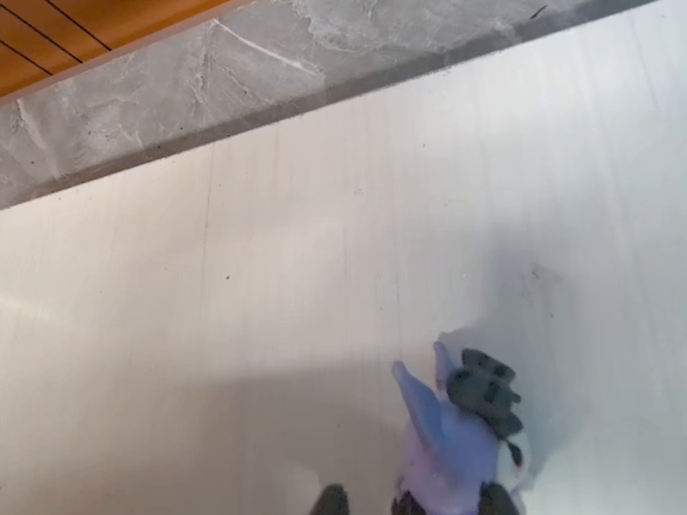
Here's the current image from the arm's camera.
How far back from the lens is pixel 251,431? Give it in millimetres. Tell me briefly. Pixel 251,431 lies at roughly 188 mm from the camera.
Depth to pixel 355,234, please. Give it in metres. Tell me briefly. The camera sees pixel 355,234 at a depth of 0.190 m.
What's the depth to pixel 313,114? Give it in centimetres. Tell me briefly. The camera sees pixel 313,114 at a depth of 21.7 cm.
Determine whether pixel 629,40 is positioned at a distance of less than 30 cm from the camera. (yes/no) Yes.
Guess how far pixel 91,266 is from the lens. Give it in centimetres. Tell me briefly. Along the camera's viewing axis, pixel 91,266 is 25.6 cm out.
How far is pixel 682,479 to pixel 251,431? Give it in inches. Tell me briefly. Measured in 3D, the distance from pixel 682,479 to pixel 251,431 is 5.5 in.
